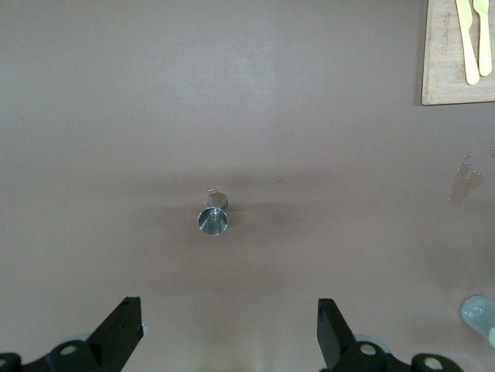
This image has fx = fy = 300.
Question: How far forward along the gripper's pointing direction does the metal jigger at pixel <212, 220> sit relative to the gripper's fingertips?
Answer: approximately 0.325m

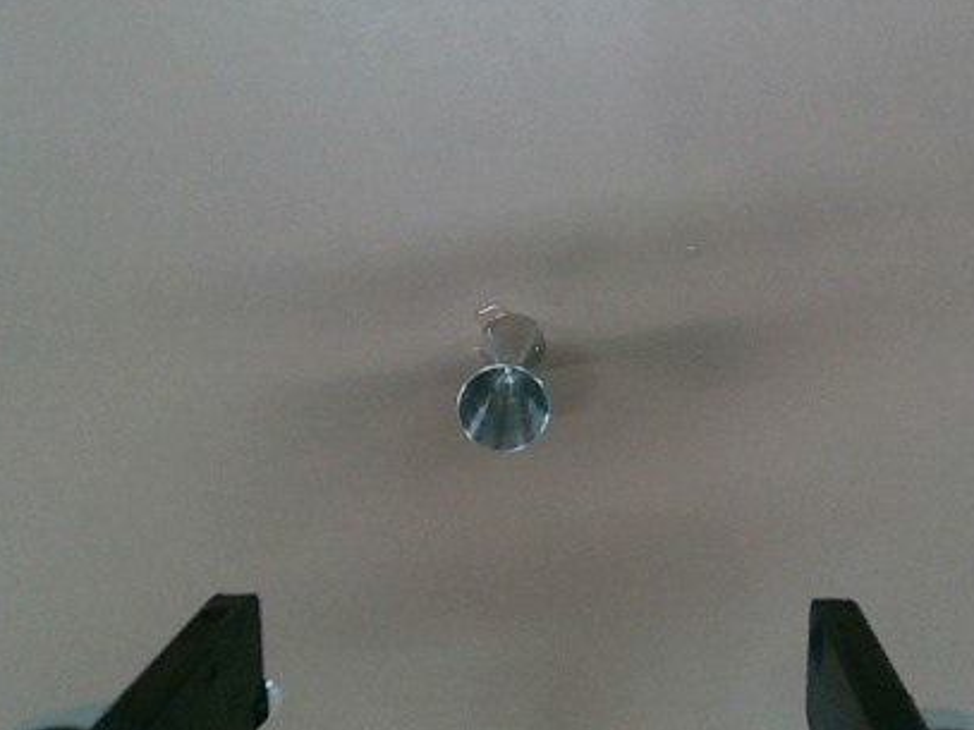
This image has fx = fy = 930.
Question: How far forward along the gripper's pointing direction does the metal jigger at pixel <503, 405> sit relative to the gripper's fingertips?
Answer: approximately 0.320m

